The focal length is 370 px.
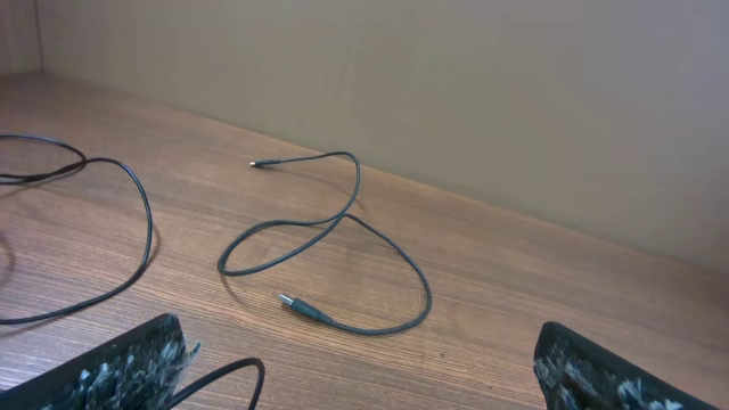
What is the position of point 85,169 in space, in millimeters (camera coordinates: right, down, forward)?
(-309, -41, 404)

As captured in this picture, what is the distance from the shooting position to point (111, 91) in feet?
1.938

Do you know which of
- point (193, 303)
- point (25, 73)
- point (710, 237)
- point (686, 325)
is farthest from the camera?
point (710, 237)

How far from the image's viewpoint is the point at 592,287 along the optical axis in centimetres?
50.3

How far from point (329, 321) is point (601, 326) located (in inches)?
13.10

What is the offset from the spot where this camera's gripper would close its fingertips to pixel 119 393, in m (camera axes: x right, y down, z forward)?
(-0.047, 0.003, -0.024)

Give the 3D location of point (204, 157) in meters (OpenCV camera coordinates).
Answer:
(-0.217, -0.065, 0.498)

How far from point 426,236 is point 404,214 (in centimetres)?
4.9

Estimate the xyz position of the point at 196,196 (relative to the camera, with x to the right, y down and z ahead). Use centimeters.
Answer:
(-19.3, -1.1, 42.1)

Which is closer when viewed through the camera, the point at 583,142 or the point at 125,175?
the point at 125,175

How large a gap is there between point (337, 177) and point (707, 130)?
58.1cm

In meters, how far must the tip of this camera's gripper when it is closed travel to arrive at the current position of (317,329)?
0.231

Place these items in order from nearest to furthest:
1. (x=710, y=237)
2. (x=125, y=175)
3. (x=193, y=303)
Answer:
(x=193, y=303)
(x=125, y=175)
(x=710, y=237)

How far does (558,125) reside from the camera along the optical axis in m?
0.585

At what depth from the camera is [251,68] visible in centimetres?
58.2

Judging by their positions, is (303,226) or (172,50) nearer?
(303,226)

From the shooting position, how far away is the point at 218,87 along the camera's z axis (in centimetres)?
59.9

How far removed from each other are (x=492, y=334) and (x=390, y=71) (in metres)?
0.401

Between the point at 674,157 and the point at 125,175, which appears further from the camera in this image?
the point at 674,157

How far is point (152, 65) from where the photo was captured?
59.0 cm

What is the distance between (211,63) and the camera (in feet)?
1.907

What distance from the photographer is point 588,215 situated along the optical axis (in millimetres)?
656

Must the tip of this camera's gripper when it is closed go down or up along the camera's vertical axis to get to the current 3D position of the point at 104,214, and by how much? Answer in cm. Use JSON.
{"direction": "up", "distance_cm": 2.5}

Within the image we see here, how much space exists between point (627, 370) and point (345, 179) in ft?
1.674

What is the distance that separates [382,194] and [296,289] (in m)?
0.249

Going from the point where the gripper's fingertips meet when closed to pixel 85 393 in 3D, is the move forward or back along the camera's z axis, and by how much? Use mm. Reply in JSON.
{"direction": "back", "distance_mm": 33}

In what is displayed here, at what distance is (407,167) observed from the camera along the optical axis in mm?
641
